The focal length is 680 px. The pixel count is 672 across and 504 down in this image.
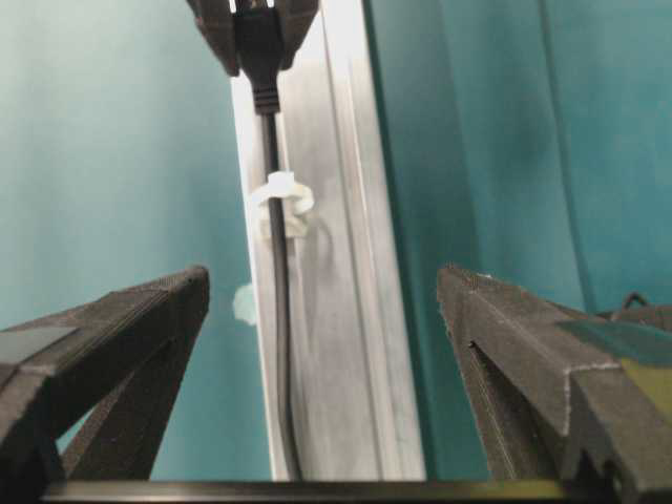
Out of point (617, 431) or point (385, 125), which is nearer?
point (617, 431)

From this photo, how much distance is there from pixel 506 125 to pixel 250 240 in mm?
134

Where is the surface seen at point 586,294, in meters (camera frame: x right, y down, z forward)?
(0.116, 0.015, 0.310)

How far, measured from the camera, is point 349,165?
28.6 cm

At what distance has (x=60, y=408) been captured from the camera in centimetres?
8.5

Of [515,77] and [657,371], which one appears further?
[515,77]

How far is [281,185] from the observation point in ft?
0.787

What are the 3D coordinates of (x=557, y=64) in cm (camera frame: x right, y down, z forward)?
(10.8, -9.5, 32.7)

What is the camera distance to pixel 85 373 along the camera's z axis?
0.091 metres

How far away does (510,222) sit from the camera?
0.313 metres

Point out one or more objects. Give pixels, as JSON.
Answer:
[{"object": "cord", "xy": [279, 347]}, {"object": "ring", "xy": [285, 196]}]

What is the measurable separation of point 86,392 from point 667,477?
71mm

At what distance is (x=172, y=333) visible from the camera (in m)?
0.131

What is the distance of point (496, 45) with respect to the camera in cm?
32.6

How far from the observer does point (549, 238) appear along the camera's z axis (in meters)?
0.313

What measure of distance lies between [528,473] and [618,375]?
39 millimetres
